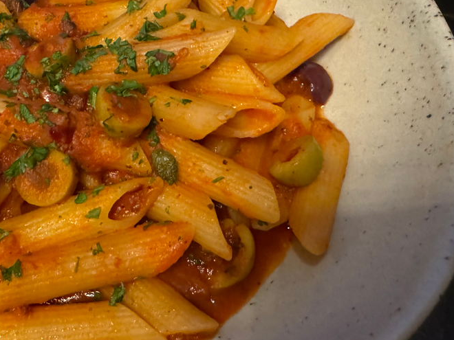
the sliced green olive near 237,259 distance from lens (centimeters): 13.5
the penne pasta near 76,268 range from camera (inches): 5.1
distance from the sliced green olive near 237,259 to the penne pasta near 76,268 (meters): 0.034
